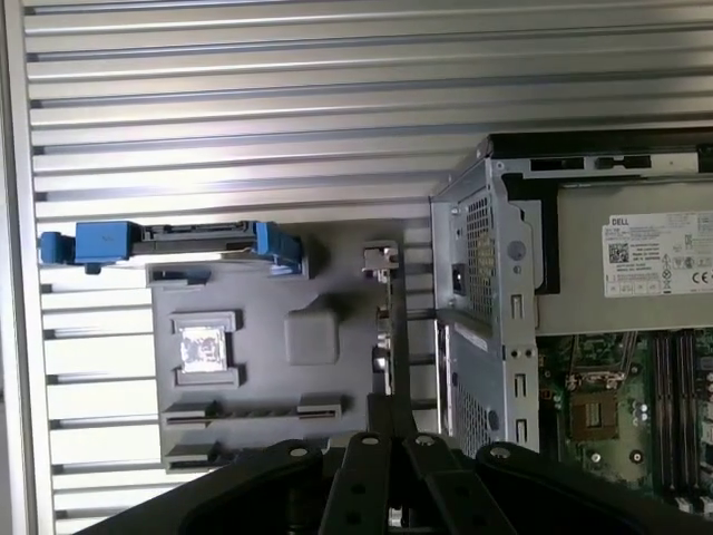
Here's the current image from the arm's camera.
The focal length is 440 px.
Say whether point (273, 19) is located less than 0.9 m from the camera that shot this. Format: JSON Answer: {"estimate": true}
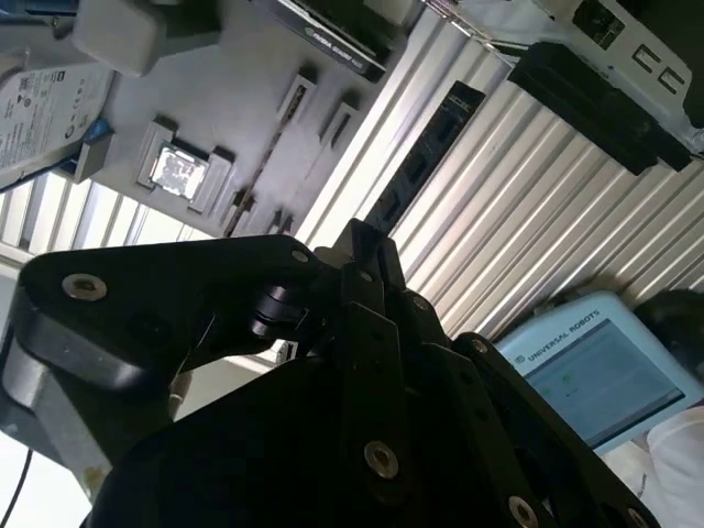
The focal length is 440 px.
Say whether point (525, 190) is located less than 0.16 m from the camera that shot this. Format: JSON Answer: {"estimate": false}
